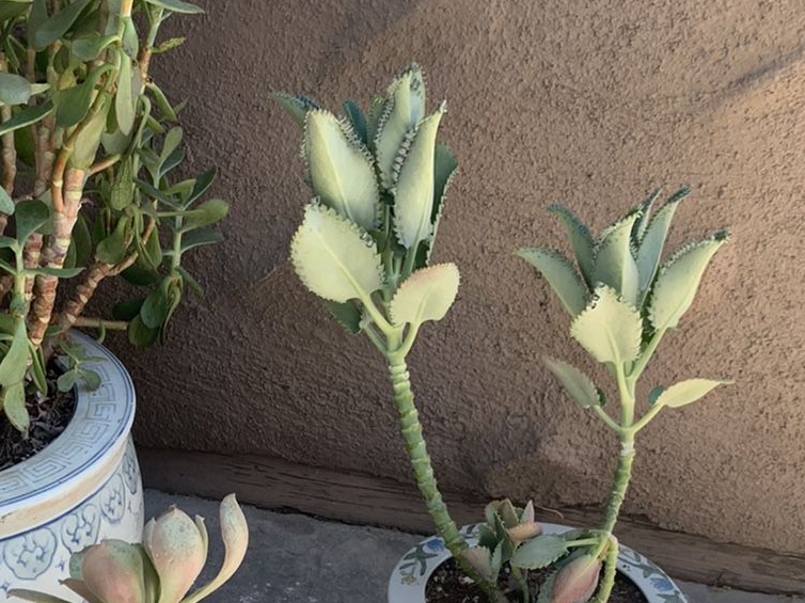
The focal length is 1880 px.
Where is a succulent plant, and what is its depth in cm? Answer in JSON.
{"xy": [384, 244], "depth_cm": 146.2}
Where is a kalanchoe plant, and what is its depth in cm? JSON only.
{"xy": [417, 292], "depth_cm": 143.3}
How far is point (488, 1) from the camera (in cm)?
169.5
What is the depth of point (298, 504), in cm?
206.4
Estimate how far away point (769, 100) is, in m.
1.666
